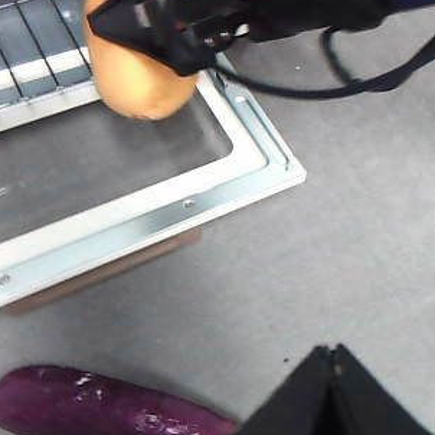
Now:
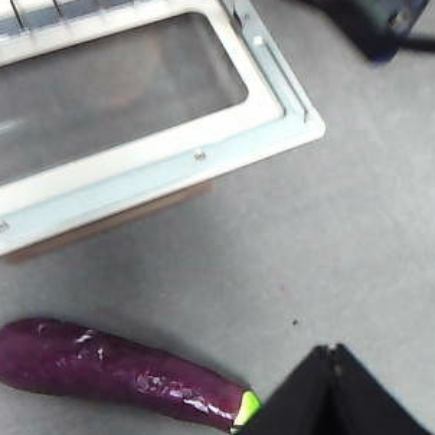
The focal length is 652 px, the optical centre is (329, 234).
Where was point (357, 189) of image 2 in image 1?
[340, 231]
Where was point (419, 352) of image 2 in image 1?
[407, 382]
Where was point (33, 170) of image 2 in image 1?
[32, 228]
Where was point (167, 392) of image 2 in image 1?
[165, 429]
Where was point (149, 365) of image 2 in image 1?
[146, 404]
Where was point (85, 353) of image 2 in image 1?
[85, 395]
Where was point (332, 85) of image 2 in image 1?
[311, 137]
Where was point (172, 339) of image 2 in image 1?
[167, 381]
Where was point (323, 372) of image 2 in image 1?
on the gripper
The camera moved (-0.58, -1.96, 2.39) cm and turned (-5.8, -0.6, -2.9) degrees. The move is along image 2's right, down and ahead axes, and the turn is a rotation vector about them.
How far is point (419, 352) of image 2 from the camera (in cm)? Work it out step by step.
In image 1: (407, 382)
Lens distortion: small
Corrected for the turn = (407, 382) rotated by (5.8, 0.6, 2.9) degrees = (407, 318)
Shift in y = 318 - 352 = -34 px
Pixels from centre = 318 - 234 = 84 px
Depth = (focal length · move down - pixels from centre · move ahead) / shift = (652 · (-1.96) - 84 · 2.39) / (-34) = (-1277.92 - 200.76) / (-34) = -1478.68 / (-34) = 43.5 cm
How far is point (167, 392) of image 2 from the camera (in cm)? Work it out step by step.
In image 1: (165, 429)
Lens distortion: small
Corrected for the turn = (165, 429) rotated by (5.8, 0.6, 2.9) degrees = (168, 351)
Shift in y = 351 - 392 = -41 px
Pixels from centre = 351 - 234 = 117 px
Depth = (focal length · move down - pixels from centre · move ahead) / shift = (652 · (-1.96) - 117 · 2.39) / (-41) = (-1277.92 - 279.63) / (-41) = -1557.55 / (-41) = 38.0 cm
